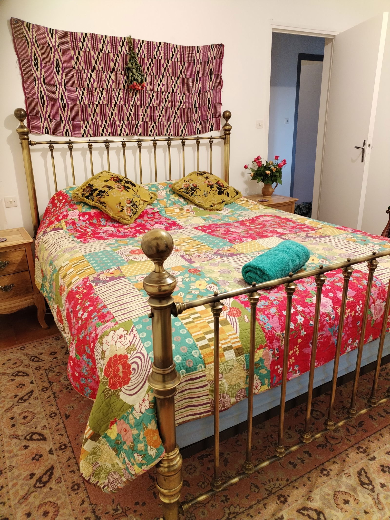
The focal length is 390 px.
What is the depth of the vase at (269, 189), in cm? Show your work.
Opposite edges: (263, 196), (278, 183)
True span ≈ 18.8 cm
Span in the image = √((278 − 263)² + (196 − 183)²) = 20 px
Depth = focal length × true span ÷ span in the image = 390 × 18.8 ÷ 20 = 366.6 cm
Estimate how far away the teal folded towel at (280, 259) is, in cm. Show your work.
Opposite edges: (246, 282), (305, 246)
True span ≈ 27.6 cm
Span in the image = √((305 − 246)² + (282 − 246)²) = 69 px
Depth = focal length × true span ÷ span in the image = 390 × 27.6 ÷ 69 = 156.0 cm
